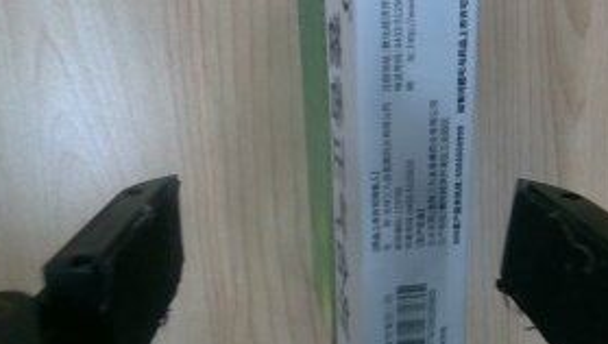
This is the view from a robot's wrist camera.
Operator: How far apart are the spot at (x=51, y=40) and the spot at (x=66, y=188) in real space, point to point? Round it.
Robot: Approximately 6 cm.
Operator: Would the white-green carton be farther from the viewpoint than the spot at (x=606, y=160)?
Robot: No.
